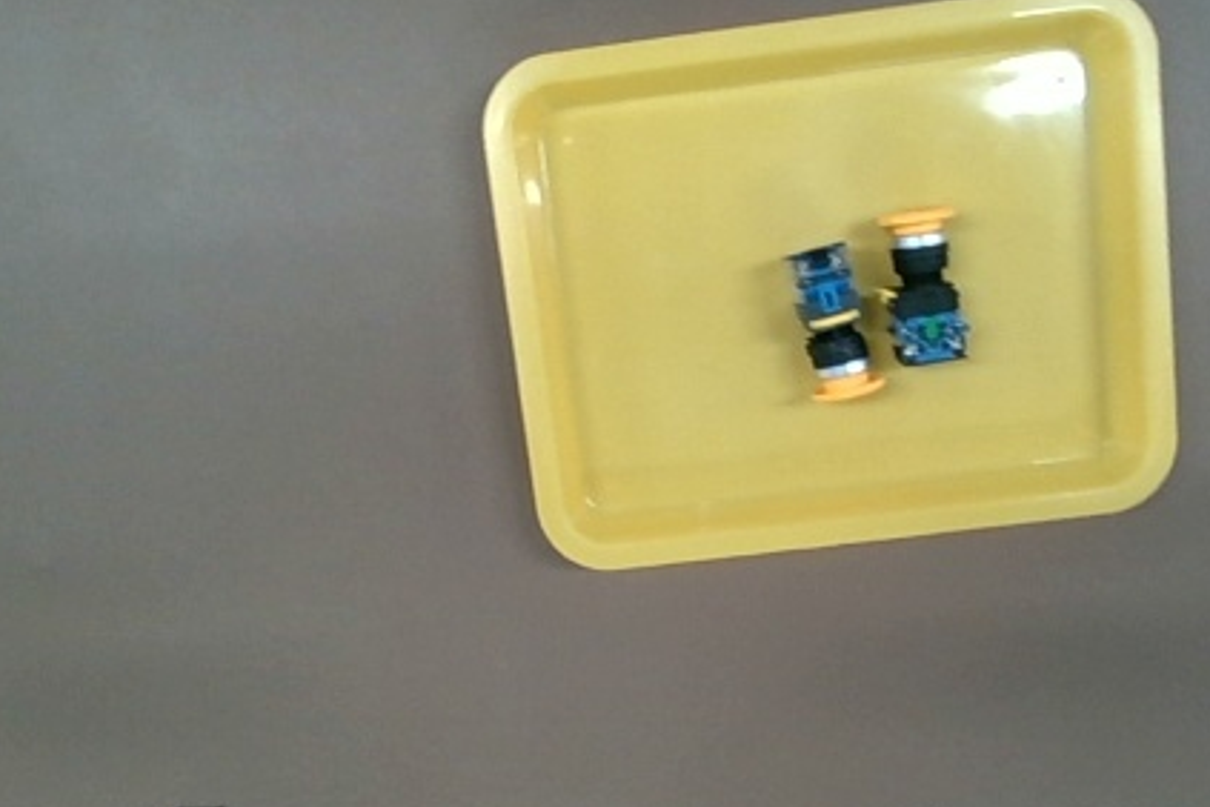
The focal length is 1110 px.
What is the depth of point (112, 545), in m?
0.622
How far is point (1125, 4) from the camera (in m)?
0.539
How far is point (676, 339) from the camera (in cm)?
59.4
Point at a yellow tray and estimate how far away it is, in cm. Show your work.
Location: (662, 321)
Opposite edges: (509, 319), (1168, 240)
Size in the image = sqrt((1168 - 509)**2 + (319 - 240)**2) = 664 px
Actual size ~ 33.7 cm
Depth = focal length * actual size / size in the image = 1110 * 33.7 / 664 = 56.3 cm
